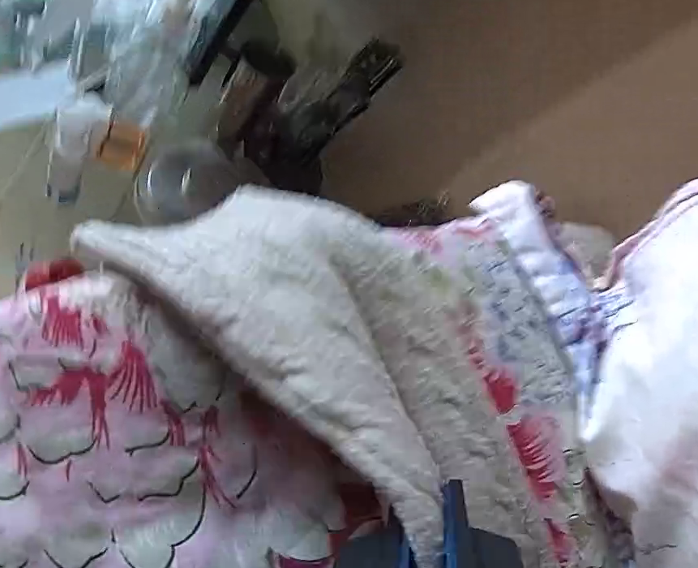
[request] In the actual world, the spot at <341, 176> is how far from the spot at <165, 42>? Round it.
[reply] 0.26m.
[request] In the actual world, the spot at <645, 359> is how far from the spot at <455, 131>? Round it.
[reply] 0.32m.
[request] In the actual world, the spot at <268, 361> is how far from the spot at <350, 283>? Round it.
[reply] 0.05m.
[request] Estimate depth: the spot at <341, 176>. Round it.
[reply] 0.59m.
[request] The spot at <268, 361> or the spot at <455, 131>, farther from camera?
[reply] The spot at <455, 131>.
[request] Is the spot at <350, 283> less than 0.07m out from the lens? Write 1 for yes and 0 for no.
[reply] 0
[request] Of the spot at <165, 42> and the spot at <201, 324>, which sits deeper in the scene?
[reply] The spot at <165, 42>.
